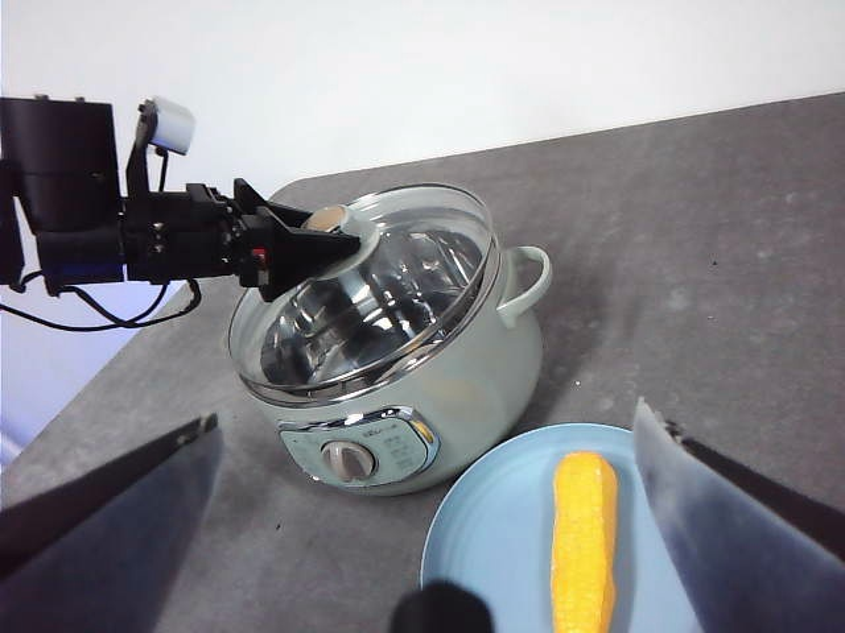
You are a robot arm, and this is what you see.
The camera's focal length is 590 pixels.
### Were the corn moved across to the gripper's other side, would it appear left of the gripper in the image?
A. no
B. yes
B

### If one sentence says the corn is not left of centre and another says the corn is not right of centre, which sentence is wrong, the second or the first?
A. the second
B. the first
A

